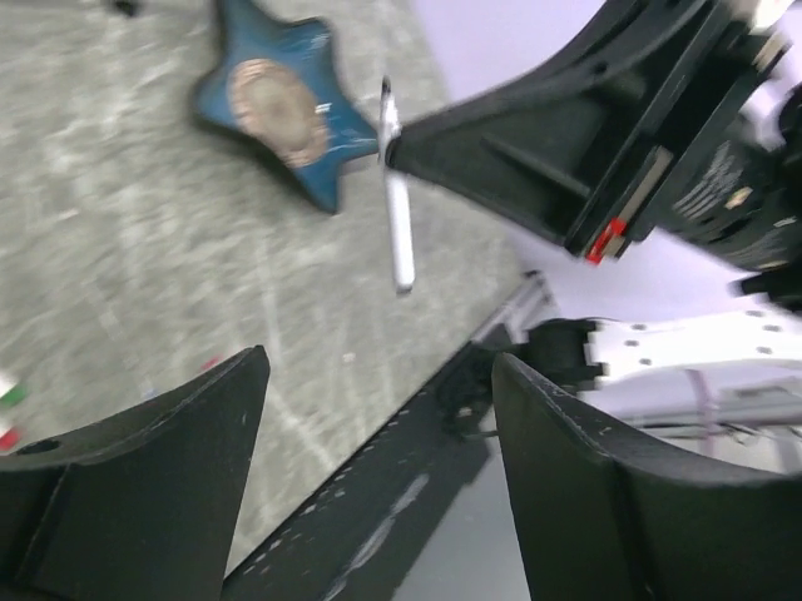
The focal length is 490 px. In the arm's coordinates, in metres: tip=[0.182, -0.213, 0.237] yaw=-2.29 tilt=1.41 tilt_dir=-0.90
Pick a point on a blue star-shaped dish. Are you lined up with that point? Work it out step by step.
Blue star-shaped dish: at (271, 94)
Where the gripper would land if lowered vertically: (101, 440)
Error right in the picture: about 0.059 m
Error up in the picture: about 0.320 m
Picture right, in the arm's axes = (cos(yaw), sin(yaw)) = (cos(-2.29), sin(-2.29)) = (-0.659, -0.752)
Picture up, in the arm's axes = (-sin(yaw), cos(yaw)) = (0.752, -0.659)
Move = error right * picture right + error up * picture up = 0.059 * (-0.659, -0.752) + 0.320 * (0.752, -0.659) = (0.202, -0.255) m
Target = tip + move = (0.182, -0.213) + (0.202, -0.255) = (0.384, -0.468) m
Length of the move = sqrt(0.202^2 + (-0.255)^2) = 0.325 m
Lined up (within 0.02 m)? 0.325 >= 0.02, so no
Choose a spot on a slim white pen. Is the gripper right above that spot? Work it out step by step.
Slim white pen: at (396, 190)
Where the gripper would land if lowered vertically: (101, 440)
Error right in the picture: about 0.013 m
Error up in the picture: about 0.075 m
Picture right, in the arm's axes = (cos(yaw), sin(yaw)) = (cos(-2.29), sin(-2.29)) = (-0.659, -0.752)
Picture up, in the arm's axes = (-sin(yaw), cos(yaw)) = (0.752, -0.659)
Move = error right * picture right + error up * picture up = 0.013 * (-0.659, -0.752) + 0.075 * (0.752, -0.659) = (0.048, -0.059) m
Target = tip + move = (0.182, -0.213) + (0.048, -0.059) = (0.230, -0.272) m
Length of the move = sqrt(0.048^2 + (-0.059)^2) = 0.076 m
Lined up (within 0.02 m)? 0.076 >= 0.02, so no
